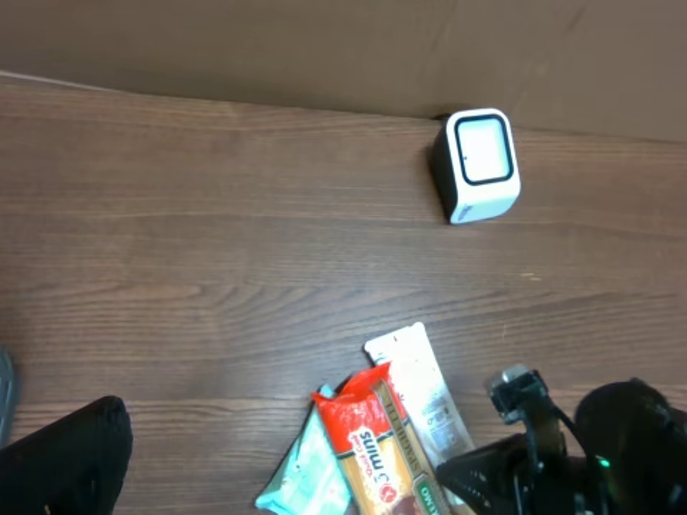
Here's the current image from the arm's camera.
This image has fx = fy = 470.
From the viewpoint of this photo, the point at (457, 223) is 608 mm away.
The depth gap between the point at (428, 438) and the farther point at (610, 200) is 183 mm.
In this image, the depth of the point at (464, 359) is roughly 548 mm.
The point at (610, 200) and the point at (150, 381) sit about 655 mm from each other.
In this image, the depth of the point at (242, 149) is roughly 604 mm.
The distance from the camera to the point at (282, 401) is 503 mm.
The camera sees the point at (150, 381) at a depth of 491 mm.
